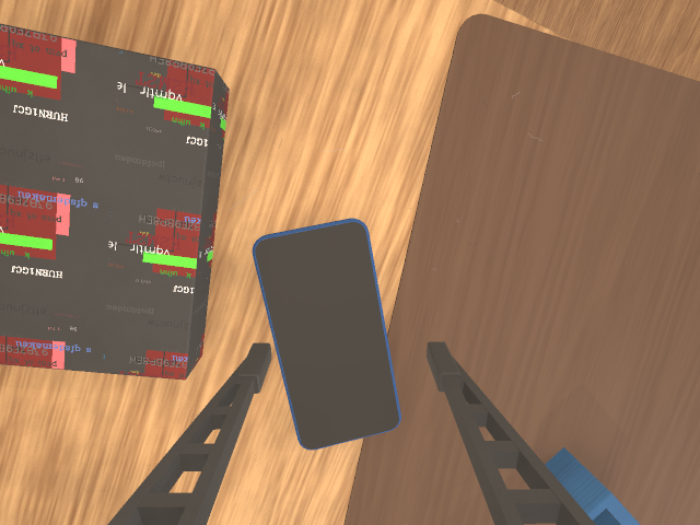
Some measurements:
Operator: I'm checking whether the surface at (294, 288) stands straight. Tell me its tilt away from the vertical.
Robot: 90°
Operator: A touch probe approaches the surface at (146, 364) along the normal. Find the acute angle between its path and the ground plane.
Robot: 90°
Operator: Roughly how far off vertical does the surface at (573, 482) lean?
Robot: 0°
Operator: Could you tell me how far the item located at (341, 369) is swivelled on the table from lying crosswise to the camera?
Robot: 79°
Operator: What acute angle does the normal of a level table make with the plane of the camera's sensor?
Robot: 78°
